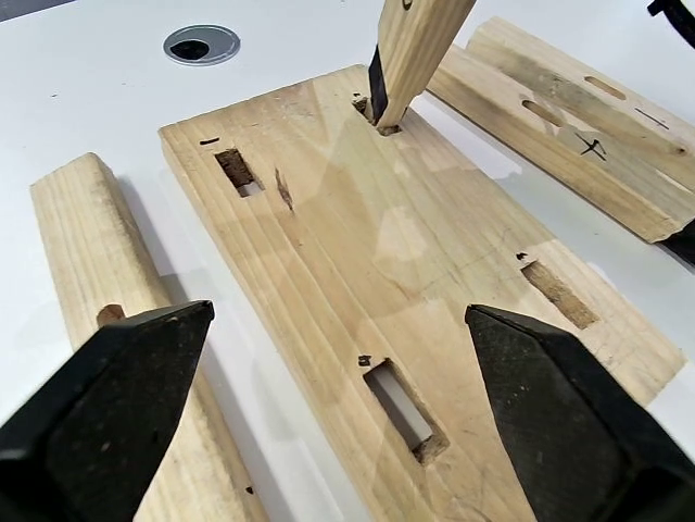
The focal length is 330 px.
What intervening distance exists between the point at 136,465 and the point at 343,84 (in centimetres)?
22.9

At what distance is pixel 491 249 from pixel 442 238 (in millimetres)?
24

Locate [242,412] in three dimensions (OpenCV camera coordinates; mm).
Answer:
(-45, 55, 141)

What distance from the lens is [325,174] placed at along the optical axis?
178 mm

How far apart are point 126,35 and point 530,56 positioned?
1.067ft

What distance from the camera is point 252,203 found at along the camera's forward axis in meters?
0.167

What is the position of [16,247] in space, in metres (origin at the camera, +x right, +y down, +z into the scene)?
(-0.175, -0.020, 0.173)

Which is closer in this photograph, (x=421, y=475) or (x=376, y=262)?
(x=421, y=475)

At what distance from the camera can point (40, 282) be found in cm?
16.5

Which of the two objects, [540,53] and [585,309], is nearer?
[585,309]

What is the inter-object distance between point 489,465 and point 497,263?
0.087 meters

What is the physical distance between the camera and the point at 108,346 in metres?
0.060

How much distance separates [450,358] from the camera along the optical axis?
0.442 feet

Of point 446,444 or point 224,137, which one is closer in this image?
point 446,444

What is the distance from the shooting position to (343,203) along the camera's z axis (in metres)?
0.170

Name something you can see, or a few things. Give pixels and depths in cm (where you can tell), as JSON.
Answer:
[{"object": "board", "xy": [414, 272], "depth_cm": 15.2}, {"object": "cable grommet", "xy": [203, 45]}, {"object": "loose leg", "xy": [87, 249], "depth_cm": 15.0}]

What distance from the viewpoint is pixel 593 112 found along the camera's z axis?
235 millimetres

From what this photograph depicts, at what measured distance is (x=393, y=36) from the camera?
0.165 m
